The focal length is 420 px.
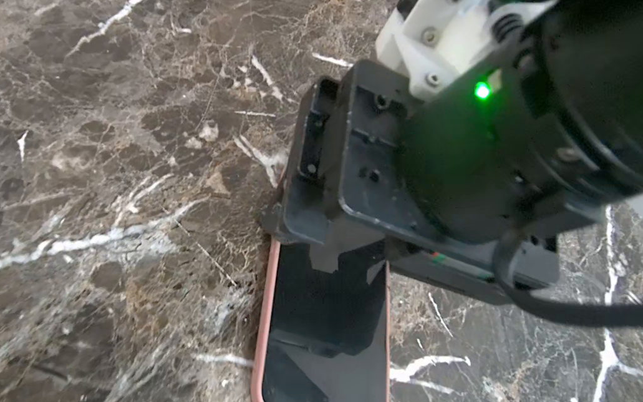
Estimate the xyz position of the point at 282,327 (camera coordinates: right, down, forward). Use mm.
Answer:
(-22, 62, 217)

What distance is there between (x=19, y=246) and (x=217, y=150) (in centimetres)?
12.7

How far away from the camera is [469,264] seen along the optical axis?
17.7 cm

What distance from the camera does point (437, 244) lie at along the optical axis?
16.8cm

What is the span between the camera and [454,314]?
0.29 m

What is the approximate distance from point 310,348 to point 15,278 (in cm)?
15.0

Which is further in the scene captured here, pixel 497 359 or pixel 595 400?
pixel 595 400

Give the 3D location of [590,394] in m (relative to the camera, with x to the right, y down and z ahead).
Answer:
(0.171, 0.121, 0.320)

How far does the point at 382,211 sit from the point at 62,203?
0.521 feet

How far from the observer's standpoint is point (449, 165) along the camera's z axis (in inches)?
6.05

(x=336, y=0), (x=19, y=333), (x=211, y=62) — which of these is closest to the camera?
(x=19, y=333)

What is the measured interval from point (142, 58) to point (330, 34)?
16.7 centimetres

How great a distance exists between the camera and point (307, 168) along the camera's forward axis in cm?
17.7

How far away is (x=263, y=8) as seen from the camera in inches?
13.64

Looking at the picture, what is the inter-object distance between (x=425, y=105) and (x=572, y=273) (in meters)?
0.26

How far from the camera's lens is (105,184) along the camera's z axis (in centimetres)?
21.2

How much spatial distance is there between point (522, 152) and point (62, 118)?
219mm

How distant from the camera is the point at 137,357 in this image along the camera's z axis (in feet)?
0.59

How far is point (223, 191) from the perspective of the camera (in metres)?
0.25

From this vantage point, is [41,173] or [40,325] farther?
[41,173]

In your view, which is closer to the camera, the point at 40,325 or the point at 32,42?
the point at 40,325

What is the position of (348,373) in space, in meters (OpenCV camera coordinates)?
(0.012, 0.085, 0.225)

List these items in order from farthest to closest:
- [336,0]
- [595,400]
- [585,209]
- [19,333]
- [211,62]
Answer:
1. [336,0]
2. [595,400]
3. [211,62]
4. [19,333]
5. [585,209]
